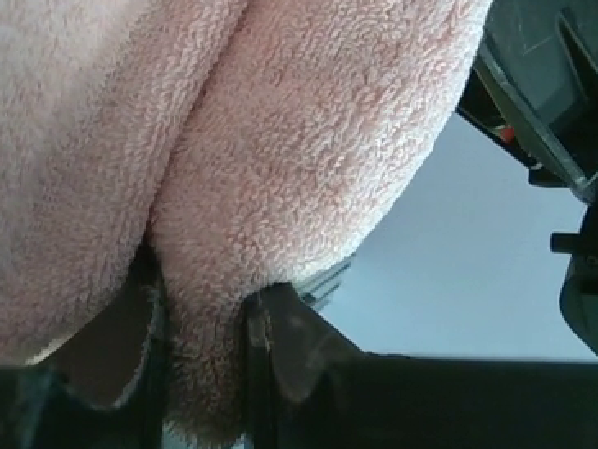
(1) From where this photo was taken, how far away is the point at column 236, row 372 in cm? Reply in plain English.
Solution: Roughly 11.8 cm.
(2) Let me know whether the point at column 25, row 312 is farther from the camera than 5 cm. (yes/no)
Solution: yes
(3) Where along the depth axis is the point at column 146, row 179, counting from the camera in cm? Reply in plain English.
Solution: The point at column 146, row 179 sits about 11.6 cm away.
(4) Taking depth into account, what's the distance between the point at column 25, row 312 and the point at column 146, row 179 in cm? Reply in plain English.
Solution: I get 3.3 cm.
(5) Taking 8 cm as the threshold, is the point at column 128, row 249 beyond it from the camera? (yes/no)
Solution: yes
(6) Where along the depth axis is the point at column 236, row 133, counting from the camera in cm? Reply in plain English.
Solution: It's about 11.4 cm away.
